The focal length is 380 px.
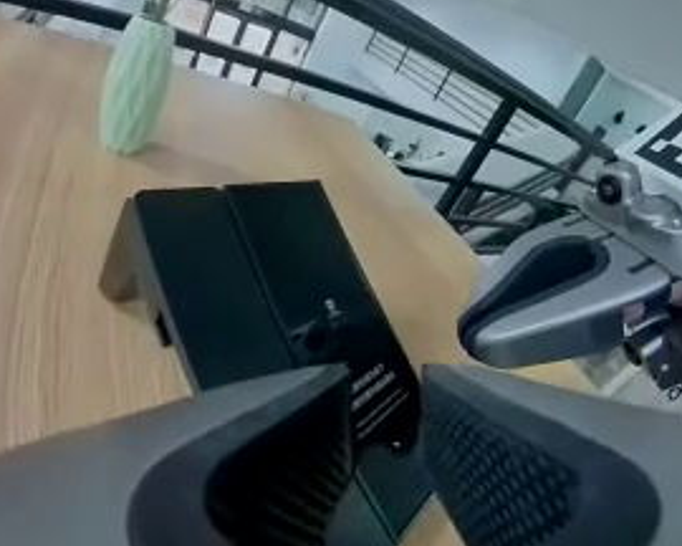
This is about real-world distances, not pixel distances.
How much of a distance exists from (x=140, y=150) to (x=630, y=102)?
714.4 centimetres

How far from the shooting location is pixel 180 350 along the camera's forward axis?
0.475ft

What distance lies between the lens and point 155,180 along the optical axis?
1.071 feet

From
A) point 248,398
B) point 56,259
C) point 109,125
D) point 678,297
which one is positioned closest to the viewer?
point 248,398

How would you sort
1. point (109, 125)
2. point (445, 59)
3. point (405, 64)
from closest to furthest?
point (109, 125) → point (445, 59) → point (405, 64)

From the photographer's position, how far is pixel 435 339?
33.8cm

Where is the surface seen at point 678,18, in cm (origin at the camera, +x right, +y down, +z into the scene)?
(417.9, -294.0, 293.6)

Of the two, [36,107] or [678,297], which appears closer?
[678,297]

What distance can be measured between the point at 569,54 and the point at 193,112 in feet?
21.706

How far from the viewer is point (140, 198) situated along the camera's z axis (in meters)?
0.150

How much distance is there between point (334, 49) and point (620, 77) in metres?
4.908

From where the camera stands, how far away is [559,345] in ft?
0.537

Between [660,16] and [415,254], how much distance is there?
564.8 cm

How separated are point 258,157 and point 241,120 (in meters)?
0.103

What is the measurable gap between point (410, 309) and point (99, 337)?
0.250 meters

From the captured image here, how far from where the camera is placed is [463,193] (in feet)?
4.843

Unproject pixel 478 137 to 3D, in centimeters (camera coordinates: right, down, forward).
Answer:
(48.3, -46.5, 122.1)

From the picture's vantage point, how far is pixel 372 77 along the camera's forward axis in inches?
221.96

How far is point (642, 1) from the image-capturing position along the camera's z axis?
307.0 centimetres

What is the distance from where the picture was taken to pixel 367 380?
20.0 cm

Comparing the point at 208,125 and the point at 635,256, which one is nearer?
the point at 635,256

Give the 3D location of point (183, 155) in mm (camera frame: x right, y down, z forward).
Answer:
(-168, -117, 377)
